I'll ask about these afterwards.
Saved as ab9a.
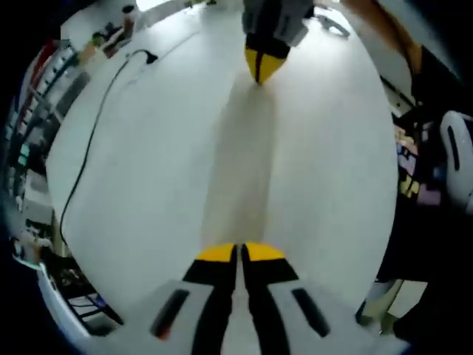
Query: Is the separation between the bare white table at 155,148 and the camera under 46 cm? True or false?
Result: True
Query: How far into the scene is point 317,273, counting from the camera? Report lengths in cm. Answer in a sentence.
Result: Point 317,273 sits about 13.7 cm away.
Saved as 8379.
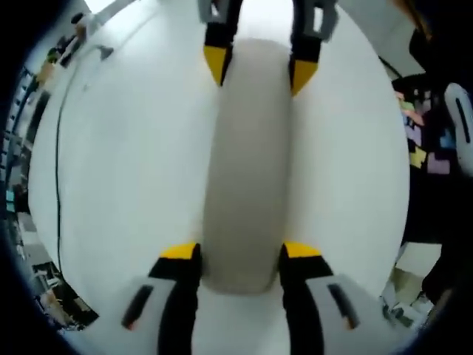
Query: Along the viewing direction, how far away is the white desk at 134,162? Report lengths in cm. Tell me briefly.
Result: Depth: 12.9 cm.
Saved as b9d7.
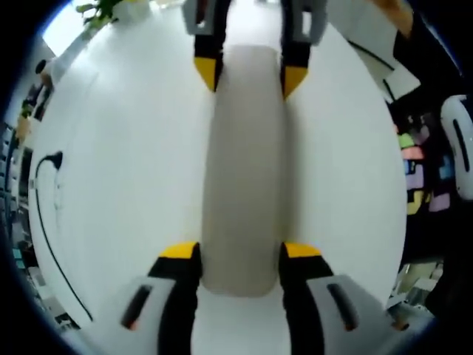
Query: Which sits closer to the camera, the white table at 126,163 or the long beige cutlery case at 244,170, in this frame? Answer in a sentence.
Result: It's the long beige cutlery case.
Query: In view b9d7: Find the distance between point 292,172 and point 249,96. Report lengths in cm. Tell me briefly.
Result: Approximately 7.4 cm.
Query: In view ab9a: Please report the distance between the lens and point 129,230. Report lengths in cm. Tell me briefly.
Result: 16.6 cm from the camera.
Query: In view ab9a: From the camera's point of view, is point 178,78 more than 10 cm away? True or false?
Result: True
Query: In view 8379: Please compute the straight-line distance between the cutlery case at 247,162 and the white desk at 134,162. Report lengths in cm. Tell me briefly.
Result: approx 11.8 cm
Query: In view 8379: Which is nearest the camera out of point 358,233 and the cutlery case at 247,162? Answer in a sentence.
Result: I'd say the cutlery case at 247,162.
